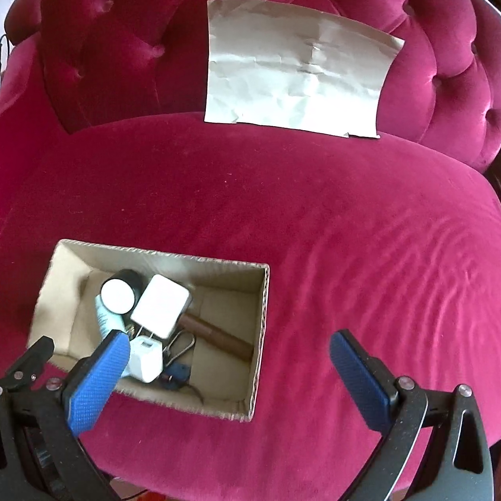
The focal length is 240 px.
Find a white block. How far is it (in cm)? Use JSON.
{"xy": [161, 305], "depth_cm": 21.5}
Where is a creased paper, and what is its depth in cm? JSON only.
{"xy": [295, 62], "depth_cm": 28.4}
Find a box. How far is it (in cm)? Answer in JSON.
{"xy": [260, 319], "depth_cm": 18.0}
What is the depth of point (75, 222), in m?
0.292
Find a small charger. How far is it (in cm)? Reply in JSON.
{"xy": [145, 357], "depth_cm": 18.5}
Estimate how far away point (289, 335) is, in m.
0.226
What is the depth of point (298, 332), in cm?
22.7
